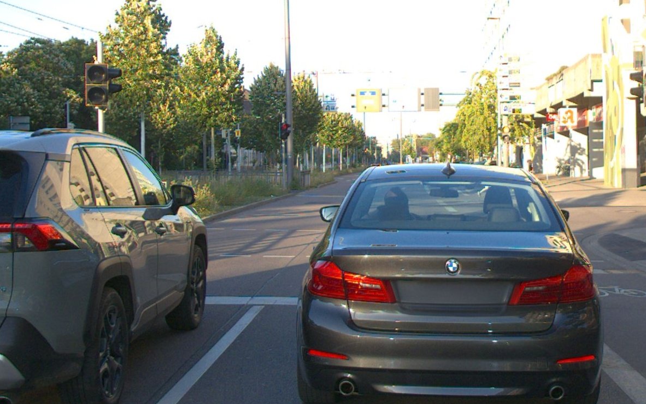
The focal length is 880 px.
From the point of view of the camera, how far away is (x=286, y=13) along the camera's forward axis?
147ft

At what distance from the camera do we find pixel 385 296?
15.2 feet

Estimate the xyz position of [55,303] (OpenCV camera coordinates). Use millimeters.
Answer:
(-1370, 494, 4717)

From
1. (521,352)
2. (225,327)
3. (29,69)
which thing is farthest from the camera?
(29,69)

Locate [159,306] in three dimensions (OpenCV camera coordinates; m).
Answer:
(-1.16, 0.71, 6.49)

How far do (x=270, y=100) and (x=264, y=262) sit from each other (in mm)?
39051

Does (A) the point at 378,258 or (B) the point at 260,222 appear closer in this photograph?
(A) the point at 378,258

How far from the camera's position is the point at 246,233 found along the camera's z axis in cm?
1814

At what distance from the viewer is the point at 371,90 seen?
74.8 meters

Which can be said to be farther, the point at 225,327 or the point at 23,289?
the point at 225,327

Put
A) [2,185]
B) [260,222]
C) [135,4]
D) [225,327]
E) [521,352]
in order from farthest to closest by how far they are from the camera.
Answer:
[135,4]
[260,222]
[225,327]
[2,185]
[521,352]

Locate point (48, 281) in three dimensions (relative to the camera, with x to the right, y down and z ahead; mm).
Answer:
(-1386, 380, 4644)

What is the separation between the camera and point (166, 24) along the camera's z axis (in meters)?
26.8

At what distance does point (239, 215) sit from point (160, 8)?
671 centimetres

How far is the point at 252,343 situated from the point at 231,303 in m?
2.14

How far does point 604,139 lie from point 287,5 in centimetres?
1758

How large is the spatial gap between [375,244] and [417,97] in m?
70.1

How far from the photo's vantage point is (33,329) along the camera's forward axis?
4.64 metres

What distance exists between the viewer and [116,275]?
534cm

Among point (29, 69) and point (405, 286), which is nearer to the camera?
point (405, 286)

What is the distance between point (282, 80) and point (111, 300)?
154 feet

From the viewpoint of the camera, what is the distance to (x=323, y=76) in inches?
2950

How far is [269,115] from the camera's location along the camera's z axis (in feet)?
170
